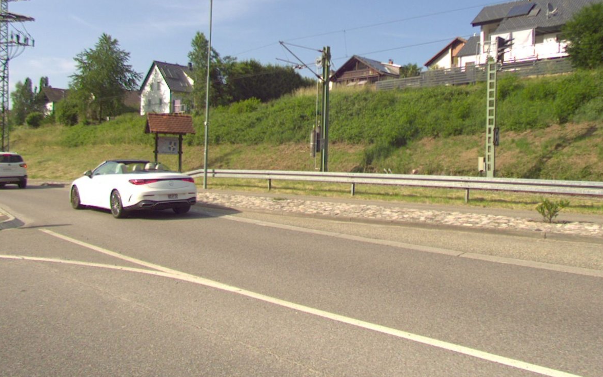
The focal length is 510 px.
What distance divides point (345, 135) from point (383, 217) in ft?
84.3

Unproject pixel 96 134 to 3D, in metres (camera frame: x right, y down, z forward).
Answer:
(-27.95, -7.30, 70.90)

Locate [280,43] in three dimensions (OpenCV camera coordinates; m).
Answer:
(-1.13, -7.76, 27.81)

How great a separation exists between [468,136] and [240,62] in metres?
45.4

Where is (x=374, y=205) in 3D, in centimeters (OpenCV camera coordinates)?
(192, 42, 1342)

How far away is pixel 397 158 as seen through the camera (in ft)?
98.5

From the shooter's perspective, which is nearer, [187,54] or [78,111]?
[187,54]

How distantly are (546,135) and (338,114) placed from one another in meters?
17.4

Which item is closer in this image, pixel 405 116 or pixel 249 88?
pixel 405 116

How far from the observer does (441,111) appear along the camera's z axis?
107 feet

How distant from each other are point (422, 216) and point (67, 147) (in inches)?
2861

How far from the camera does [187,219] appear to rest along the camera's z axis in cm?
1178

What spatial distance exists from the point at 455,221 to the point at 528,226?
1374 millimetres

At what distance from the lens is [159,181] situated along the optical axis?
10.9 m

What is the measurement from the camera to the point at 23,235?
9.53 m

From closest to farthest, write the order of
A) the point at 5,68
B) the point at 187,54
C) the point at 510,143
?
1. the point at 510,143
2. the point at 5,68
3. the point at 187,54

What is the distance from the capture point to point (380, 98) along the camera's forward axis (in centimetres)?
3813

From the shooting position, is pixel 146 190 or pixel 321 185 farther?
pixel 321 185

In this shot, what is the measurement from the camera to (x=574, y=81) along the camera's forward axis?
27.8 meters

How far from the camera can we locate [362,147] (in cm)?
3440

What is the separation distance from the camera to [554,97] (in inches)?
1092

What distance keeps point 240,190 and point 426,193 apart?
24.2ft

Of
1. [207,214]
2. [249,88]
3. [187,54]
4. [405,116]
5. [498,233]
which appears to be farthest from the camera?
[249,88]
